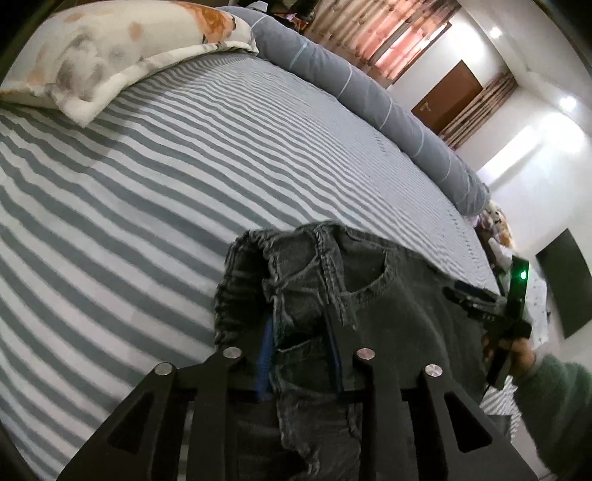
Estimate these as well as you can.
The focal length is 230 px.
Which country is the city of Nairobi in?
Nairobi is in Kenya.
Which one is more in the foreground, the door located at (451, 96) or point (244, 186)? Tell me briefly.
I'd say point (244, 186).
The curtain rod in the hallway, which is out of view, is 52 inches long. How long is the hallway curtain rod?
52 inches
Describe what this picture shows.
A dark piece of denim clothing lies on a striped bed in front of a black gripper, while a person's hand at the right holds another black device with a green light.
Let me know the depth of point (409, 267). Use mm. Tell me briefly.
I'd say 233 millimetres.
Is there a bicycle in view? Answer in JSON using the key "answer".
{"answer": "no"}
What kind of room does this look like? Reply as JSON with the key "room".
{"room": "bedroom"}
